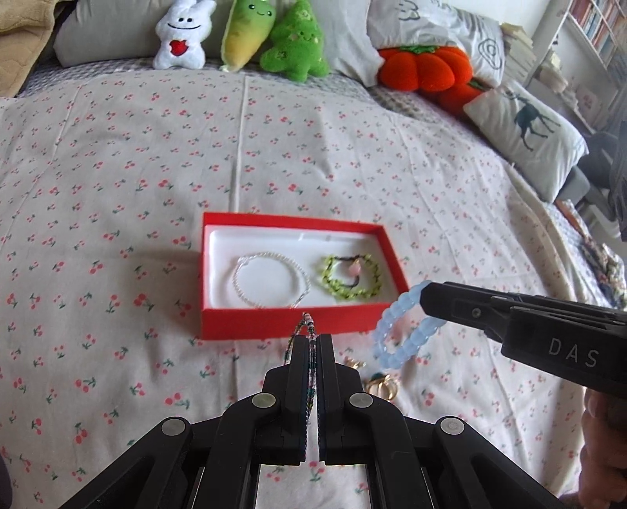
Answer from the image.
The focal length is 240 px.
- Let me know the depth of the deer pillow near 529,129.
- around 617 mm
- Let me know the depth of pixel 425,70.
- around 663 mm
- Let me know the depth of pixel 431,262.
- around 366 mm
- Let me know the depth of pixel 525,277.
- around 407 mm
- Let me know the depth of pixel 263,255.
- around 253 mm
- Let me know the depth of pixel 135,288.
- around 222 mm
